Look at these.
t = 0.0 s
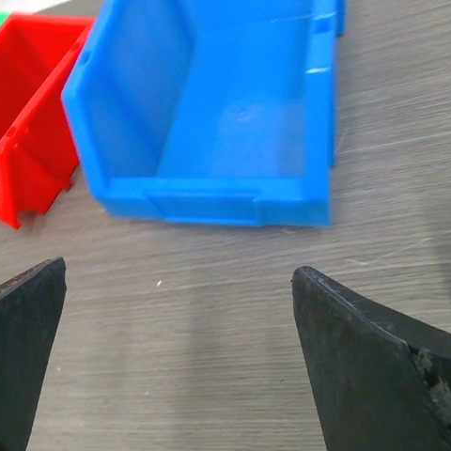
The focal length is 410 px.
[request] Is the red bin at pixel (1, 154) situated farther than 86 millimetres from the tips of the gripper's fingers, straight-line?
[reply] yes
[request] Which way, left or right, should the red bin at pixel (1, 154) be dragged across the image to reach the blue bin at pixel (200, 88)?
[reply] right
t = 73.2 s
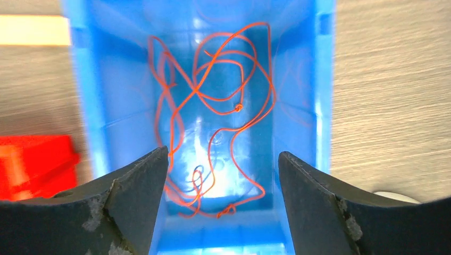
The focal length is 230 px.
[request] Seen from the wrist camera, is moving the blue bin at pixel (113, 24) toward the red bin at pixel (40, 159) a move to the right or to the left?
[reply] left
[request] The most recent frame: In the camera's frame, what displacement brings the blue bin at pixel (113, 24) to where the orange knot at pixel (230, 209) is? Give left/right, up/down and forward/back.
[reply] 82 millimetres right, 166 millimetres down and 117 millimetres forward
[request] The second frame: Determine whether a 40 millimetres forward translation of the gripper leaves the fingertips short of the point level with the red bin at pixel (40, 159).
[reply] no
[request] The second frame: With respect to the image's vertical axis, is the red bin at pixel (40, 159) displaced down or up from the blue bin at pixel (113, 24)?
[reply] down
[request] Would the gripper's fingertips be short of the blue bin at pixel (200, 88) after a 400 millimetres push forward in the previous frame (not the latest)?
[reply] no
